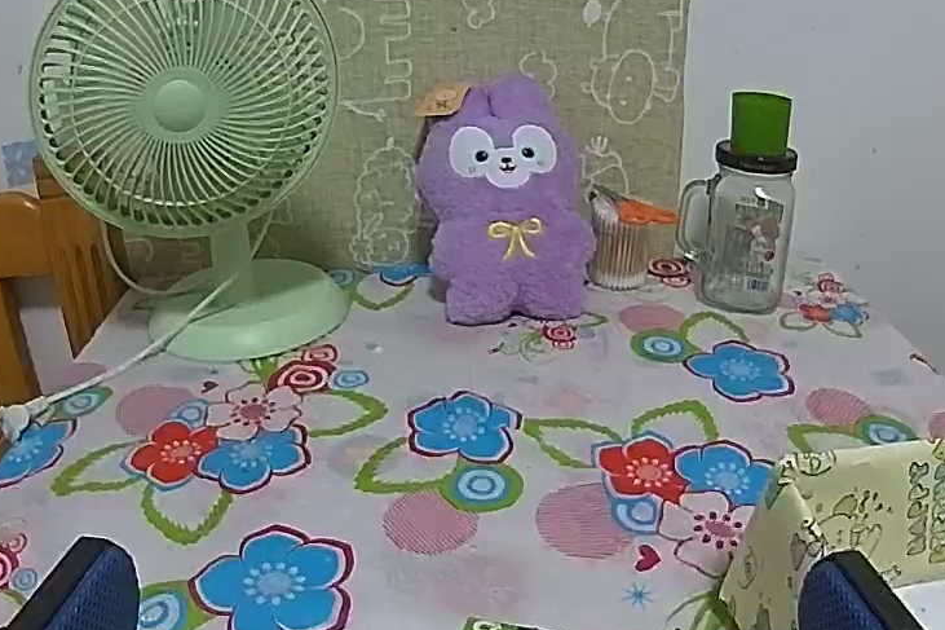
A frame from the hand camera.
After the wrist spins the camera 360 degrees about its viewing axis, where does the green desk fan appear, left or right?
A. left
B. right
Answer: A. left
Which way should the green desk fan slide to get farther from the centre of the photo, left or right?
A. left
B. right
Answer: A. left
